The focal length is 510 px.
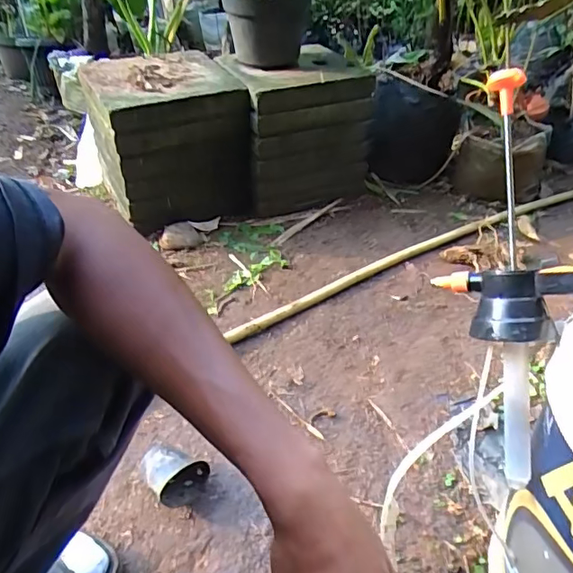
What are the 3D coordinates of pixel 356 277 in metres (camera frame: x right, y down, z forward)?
(0.156, -0.019, 1.130)

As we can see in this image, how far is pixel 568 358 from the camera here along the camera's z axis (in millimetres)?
444

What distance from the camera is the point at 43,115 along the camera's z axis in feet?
7.934

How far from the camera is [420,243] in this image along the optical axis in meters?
1.219

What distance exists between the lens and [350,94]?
1206 millimetres

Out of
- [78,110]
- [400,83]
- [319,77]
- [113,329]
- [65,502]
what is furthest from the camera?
[78,110]

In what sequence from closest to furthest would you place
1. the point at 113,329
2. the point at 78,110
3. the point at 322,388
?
the point at 113,329 → the point at 322,388 → the point at 78,110

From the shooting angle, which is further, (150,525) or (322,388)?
(322,388)

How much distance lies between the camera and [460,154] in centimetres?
141.7

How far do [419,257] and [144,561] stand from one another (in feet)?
2.784

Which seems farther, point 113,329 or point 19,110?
point 19,110

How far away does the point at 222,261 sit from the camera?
1170 mm

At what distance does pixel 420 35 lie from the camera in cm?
211.2

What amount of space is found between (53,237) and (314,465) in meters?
0.227

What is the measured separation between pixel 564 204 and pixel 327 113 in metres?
0.757

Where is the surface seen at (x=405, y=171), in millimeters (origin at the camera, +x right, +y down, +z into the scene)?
(349, -336, 1480)

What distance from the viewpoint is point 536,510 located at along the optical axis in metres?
0.484

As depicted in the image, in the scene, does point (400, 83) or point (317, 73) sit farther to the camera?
point (400, 83)

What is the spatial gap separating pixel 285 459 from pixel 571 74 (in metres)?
1.894

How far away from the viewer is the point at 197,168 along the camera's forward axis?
1198 millimetres

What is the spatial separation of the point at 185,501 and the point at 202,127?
76.2cm

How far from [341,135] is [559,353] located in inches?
35.79

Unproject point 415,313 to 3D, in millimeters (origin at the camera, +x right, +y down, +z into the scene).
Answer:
(265, 56, 1038)
